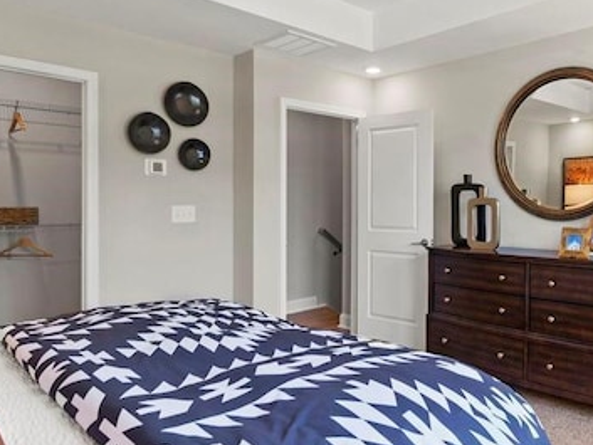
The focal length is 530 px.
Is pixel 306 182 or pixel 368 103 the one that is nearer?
pixel 368 103

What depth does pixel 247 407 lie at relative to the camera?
1237 mm

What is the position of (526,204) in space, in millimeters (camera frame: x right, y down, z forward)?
(1577, -125, 3398)

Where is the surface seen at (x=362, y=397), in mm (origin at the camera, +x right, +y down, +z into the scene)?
(157, 405, 1232)

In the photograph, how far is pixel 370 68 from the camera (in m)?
4.27

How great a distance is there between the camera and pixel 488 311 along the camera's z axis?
3.15m

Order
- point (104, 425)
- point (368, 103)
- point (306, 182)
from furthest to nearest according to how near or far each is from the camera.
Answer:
point (306, 182)
point (368, 103)
point (104, 425)

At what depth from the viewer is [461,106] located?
3.88 meters

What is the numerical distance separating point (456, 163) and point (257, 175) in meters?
1.51

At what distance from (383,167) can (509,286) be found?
153 cm

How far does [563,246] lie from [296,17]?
2.22m

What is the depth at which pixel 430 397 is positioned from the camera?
49.6 inches

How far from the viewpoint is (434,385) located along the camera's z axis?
1320 mm

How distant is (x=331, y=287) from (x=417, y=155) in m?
2.68

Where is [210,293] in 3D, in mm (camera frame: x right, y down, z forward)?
(-604, 517, 4116)

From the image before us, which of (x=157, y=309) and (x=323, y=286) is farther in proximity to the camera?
(x=323, y=286)

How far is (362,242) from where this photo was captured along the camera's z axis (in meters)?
4.38

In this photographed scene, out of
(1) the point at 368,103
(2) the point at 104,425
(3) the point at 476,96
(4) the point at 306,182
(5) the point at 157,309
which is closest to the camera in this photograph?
(2) the point at 104,425

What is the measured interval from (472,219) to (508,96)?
0.92 metres

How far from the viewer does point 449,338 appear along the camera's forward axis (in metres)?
3.39

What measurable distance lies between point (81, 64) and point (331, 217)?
335 cm

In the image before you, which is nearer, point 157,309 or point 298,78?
point 157,309

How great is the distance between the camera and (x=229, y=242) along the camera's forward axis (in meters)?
4.18
